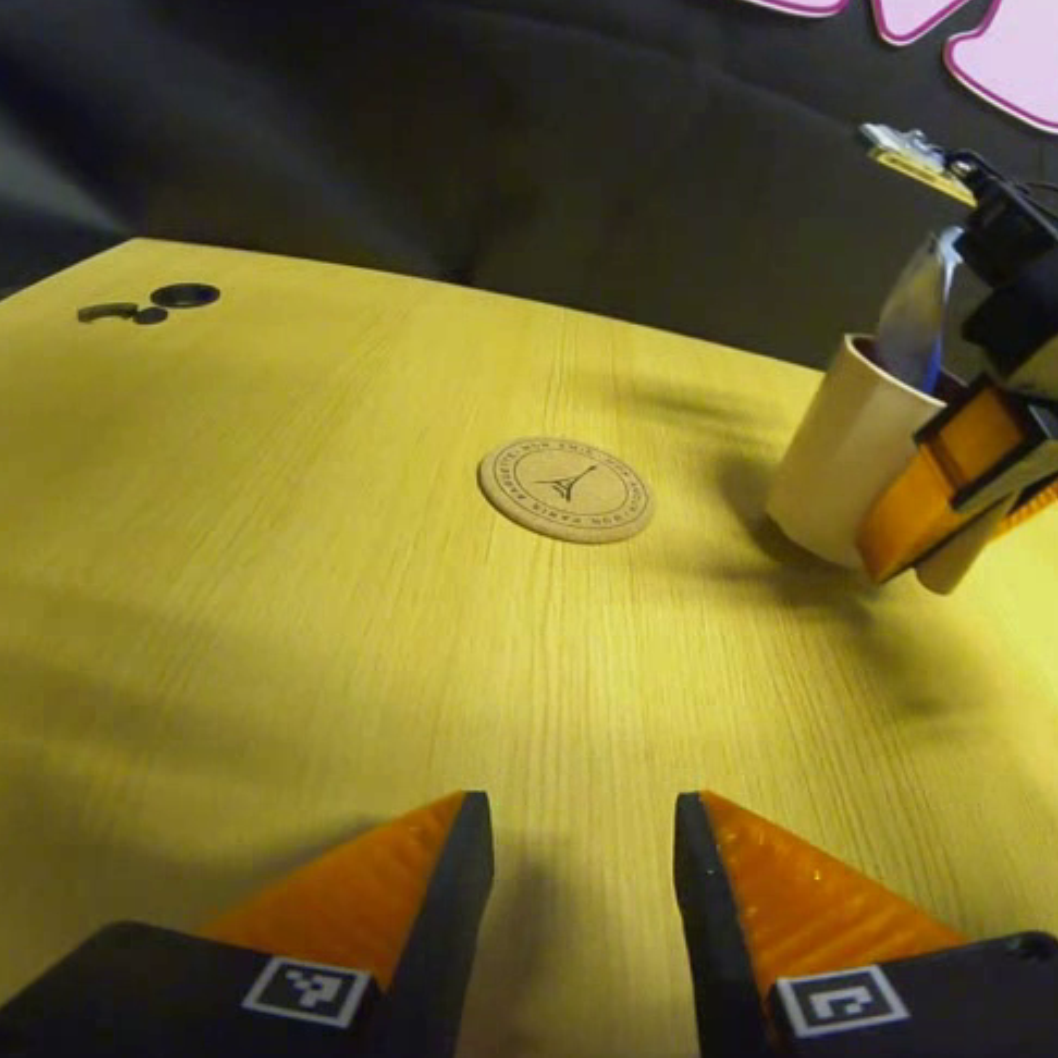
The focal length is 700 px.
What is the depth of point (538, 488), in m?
0.34
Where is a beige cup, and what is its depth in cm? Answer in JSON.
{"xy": [847, 453], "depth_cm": 31.4}
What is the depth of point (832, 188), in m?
0.48
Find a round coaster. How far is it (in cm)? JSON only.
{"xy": [558, 482], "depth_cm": 35.5}
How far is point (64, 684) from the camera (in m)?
0.17
